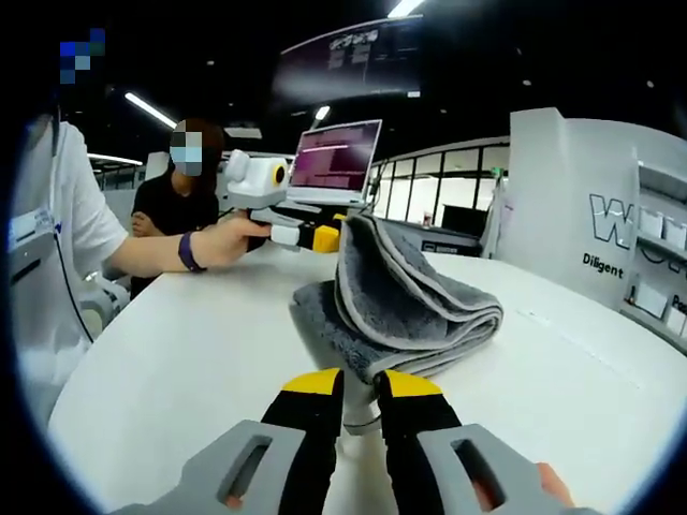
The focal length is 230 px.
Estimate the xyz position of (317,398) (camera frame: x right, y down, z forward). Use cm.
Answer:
(-1.5, 5.1, 7.7)

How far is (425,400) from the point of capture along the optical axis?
0.255ft

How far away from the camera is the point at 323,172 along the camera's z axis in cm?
66.2

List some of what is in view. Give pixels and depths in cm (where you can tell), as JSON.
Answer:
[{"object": "seated person", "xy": [177, 199]}, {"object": "towel", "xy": [413, 307], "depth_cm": 16.5}, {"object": "laptop", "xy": [333, 166], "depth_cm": 64.0}, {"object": "white table", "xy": [193, 354], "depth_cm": 13.7}]

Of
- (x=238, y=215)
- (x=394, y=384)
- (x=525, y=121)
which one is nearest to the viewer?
(x=394, y=384)

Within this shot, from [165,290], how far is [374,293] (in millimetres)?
268

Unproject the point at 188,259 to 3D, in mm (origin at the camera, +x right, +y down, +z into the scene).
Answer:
(-255, -14, 275)

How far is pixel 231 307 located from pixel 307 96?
719mm

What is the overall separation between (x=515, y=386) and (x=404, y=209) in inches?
220.47

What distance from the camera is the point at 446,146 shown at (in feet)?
13.19

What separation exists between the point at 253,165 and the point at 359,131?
461 millimetres

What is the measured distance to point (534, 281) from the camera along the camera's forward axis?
0.64 m

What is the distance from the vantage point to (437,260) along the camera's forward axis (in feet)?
2.28

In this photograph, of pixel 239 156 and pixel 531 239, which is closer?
pixel 239 156

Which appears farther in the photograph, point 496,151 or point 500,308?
point 496,151

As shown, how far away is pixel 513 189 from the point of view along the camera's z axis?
2.15 meters

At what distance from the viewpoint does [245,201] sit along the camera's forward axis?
0.25 m

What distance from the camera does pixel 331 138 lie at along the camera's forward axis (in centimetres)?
65.6
